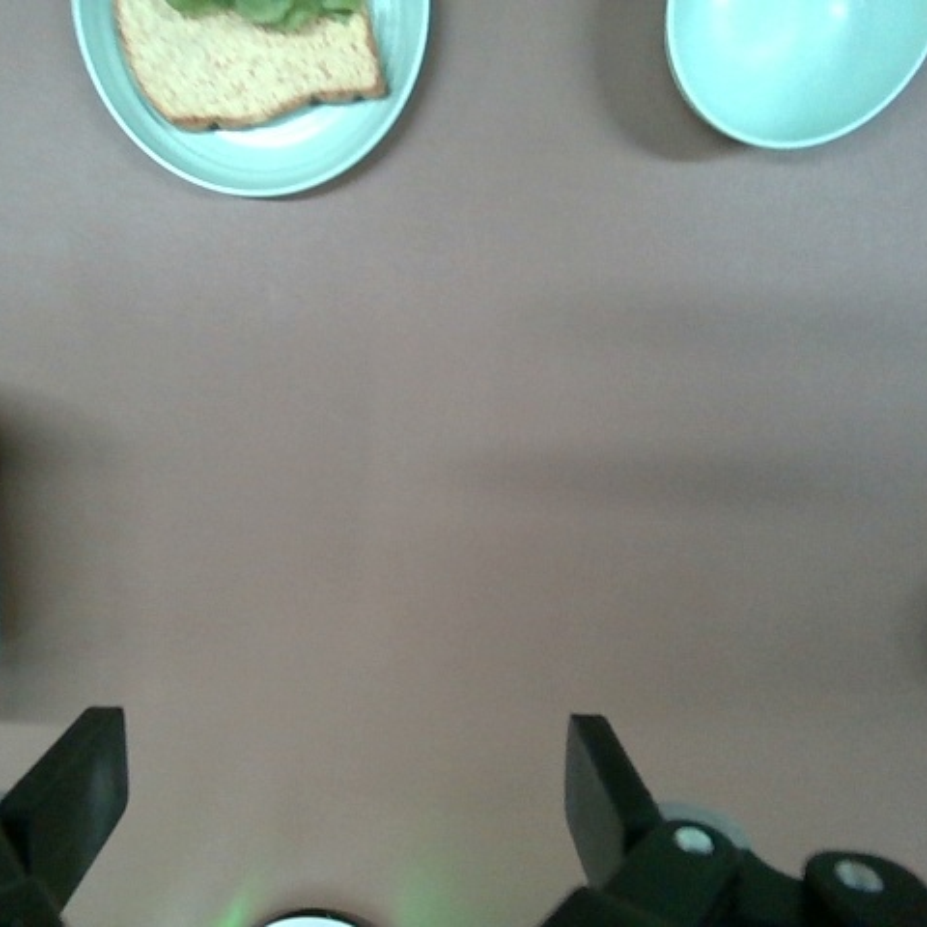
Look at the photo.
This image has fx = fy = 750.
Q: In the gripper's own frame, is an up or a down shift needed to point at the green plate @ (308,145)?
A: up
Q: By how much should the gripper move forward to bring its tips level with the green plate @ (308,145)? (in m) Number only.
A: 0.304
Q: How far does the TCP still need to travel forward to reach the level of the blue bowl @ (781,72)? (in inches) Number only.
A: 10.9
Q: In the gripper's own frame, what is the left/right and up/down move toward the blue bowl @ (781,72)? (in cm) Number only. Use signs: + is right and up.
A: (22.7, 26.4)
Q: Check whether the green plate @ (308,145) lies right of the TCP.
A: No
